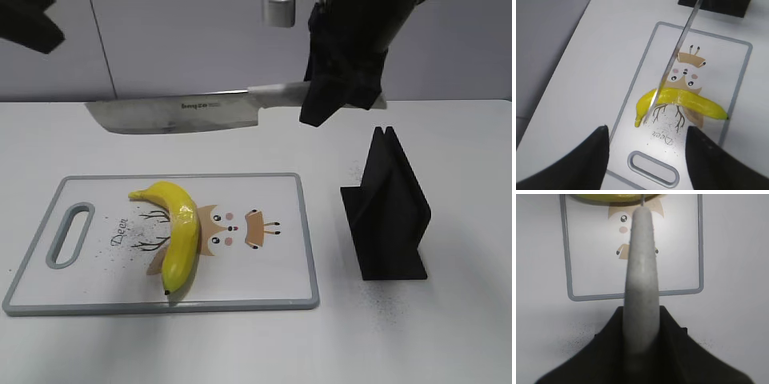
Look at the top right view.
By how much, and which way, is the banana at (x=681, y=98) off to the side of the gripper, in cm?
Right: 7.2cm.
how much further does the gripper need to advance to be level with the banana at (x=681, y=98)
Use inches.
9.9in.
